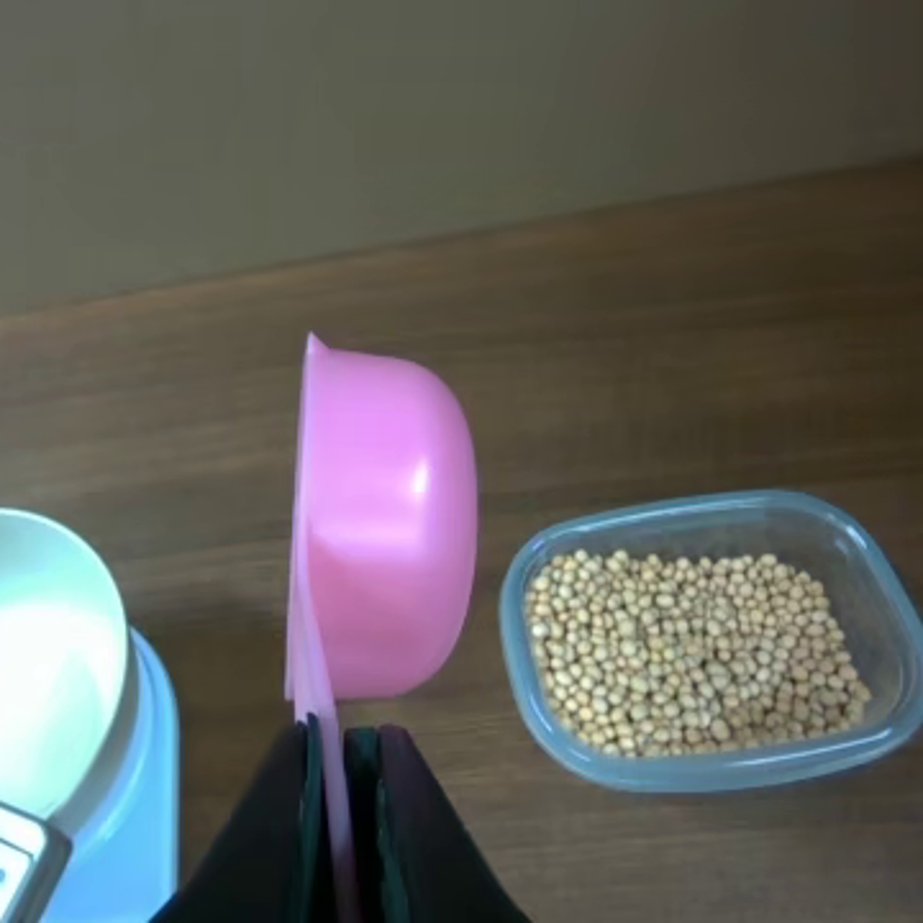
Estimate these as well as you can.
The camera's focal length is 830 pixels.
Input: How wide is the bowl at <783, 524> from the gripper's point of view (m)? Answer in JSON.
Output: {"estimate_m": 0.161}
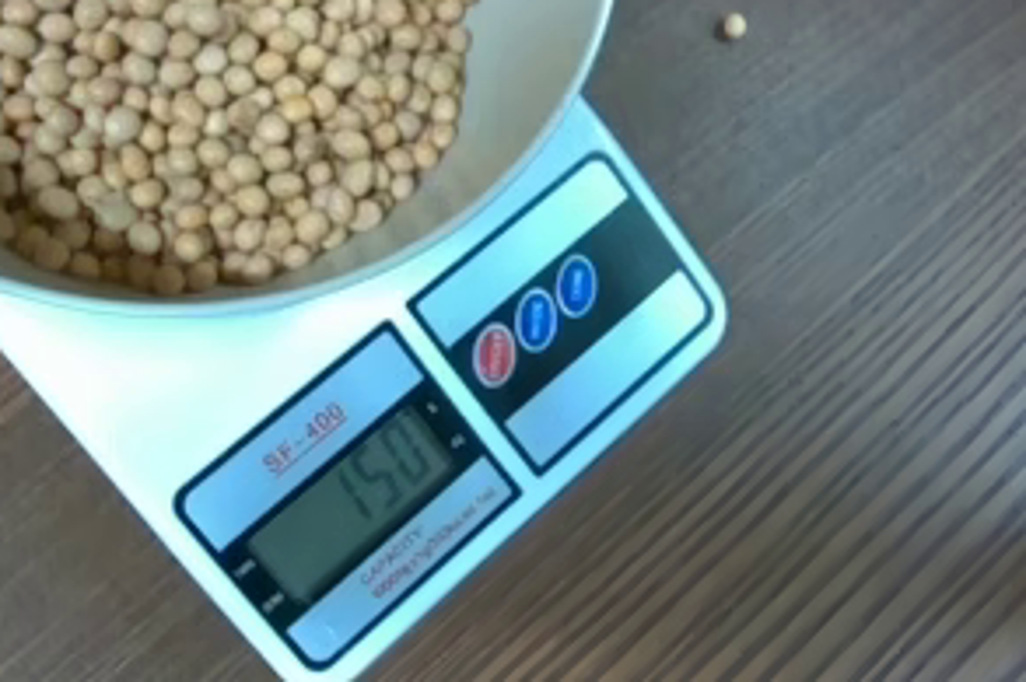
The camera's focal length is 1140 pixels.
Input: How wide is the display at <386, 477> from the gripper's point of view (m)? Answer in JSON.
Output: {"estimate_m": 0.020}
